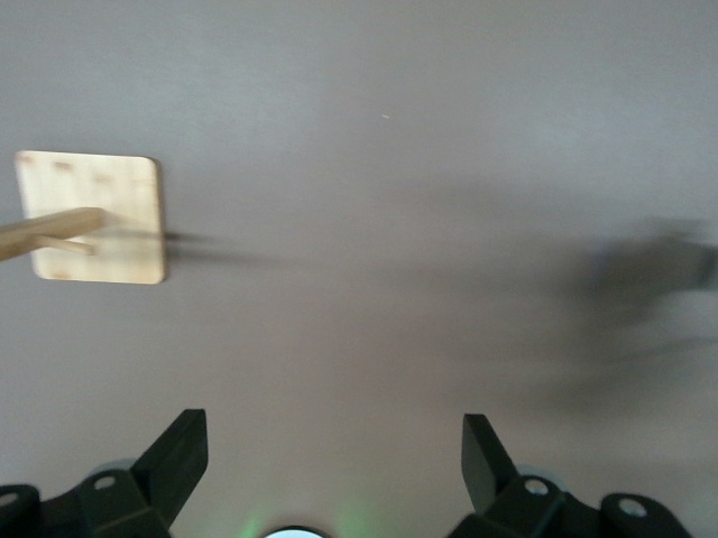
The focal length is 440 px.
Question: Estimate the real-world distance between the spot at (235, 471) and the board at (113, 219). In centimeters, please.
Answer: Roughly 40.6 cm.

Question: Which is at less depth: the board at (113, 219) or the spot at (235, 471)?
Answer: The board at (113, 219) is in front.

Question: Identify whichever of the spot at (626, 266) and the spot at (631, 492) lies farther from the camera.
Answer: The spot at (631, 492), by depth.

Question: Give me the depth of the spot at (517, 389). In centimeters, please.
Answer: Estimated at 63.0 cm.

Question: What's the z-distance of the spot at (66, 207) from the camera? In centimeters, please.
Answer: It's about 53.1 cm away.

